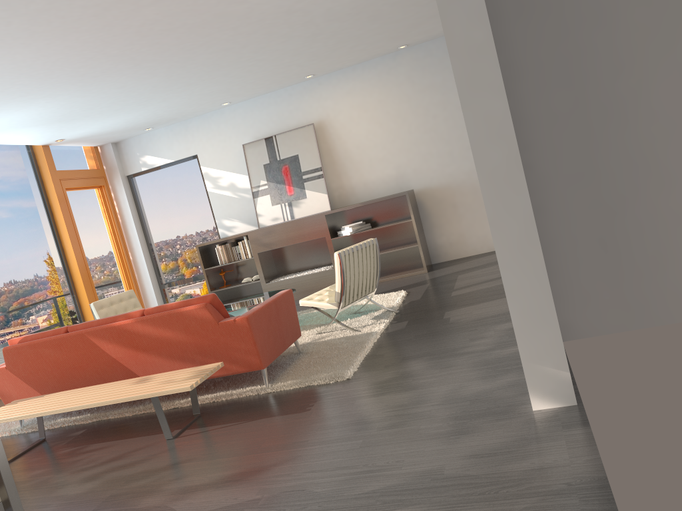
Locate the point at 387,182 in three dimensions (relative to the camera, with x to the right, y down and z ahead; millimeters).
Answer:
(704, -1017, 8859)

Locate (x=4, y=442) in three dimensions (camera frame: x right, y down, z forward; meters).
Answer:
(-2.91, 1.66, 5.12)

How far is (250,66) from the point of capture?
728 centimetres

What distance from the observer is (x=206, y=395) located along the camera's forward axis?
484 cm

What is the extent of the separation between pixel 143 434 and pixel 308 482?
1942 mm

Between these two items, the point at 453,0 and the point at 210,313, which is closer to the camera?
the point at 453,0

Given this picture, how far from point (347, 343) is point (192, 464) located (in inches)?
79.5

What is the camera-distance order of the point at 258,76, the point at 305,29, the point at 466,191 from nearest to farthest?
the point at 305,29, the point at 258,76, the point at 466,191

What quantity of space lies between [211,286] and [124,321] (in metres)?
4.53

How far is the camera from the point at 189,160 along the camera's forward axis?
31.8ft

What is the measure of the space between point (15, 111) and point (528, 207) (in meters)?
5.98

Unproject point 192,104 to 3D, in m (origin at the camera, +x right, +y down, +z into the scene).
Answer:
(-2.15, -2.11, 8.54)

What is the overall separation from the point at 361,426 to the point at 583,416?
4.03 ft

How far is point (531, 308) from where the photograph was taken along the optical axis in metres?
2.99

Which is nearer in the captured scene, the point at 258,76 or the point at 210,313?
the point at 210,313

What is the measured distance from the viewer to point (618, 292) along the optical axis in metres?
3.85

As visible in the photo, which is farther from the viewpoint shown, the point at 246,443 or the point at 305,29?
the point at 305,29

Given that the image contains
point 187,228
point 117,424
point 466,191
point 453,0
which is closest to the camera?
point 453,0

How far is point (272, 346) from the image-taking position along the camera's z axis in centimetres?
476

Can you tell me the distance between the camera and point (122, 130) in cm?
910

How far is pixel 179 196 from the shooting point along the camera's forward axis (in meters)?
9.88

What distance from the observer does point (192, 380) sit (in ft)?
13.4

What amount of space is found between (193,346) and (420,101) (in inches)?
213
